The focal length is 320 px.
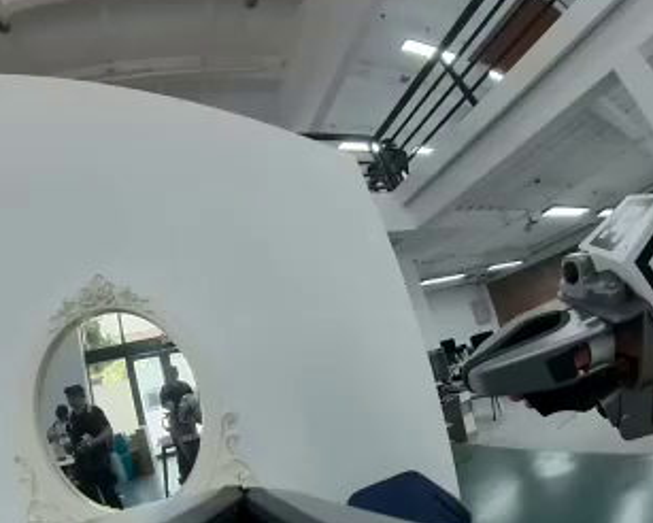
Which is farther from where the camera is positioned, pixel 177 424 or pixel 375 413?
pixel 375 413

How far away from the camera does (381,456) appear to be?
3.032 ft

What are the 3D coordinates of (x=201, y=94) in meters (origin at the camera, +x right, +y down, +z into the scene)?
(-1.665, -2.497, 4.344)

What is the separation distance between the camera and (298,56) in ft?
14.147

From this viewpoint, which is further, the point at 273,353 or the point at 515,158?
the point at 515,158

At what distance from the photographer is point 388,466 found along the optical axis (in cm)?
92.0

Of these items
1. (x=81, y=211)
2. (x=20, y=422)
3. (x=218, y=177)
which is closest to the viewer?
(x=20, y=422)

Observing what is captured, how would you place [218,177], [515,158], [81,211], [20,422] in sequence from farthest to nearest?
[515,158] → [218,177] → [81,211] → [20,422]

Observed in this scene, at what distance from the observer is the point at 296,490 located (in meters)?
0.756

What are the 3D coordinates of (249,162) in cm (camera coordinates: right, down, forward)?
(-26.5, -36.9, 116.6)

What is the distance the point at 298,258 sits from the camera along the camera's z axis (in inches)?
42.40

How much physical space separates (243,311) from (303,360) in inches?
9.14

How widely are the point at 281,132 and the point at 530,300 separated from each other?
6493mm

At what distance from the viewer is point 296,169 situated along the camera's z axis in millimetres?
1253

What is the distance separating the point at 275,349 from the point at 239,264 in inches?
11.22

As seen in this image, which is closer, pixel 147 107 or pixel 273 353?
pixel 273 353

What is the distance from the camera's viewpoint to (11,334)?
0.584 metres

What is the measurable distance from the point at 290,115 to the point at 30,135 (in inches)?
177.85

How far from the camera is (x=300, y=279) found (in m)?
1.045

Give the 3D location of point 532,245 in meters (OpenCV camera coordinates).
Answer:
(3.963, -0.439, 6.109)

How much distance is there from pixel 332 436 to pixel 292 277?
51.4 centimetres

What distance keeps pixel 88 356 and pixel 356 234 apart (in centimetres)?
99.6

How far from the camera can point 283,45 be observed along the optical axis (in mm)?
4092
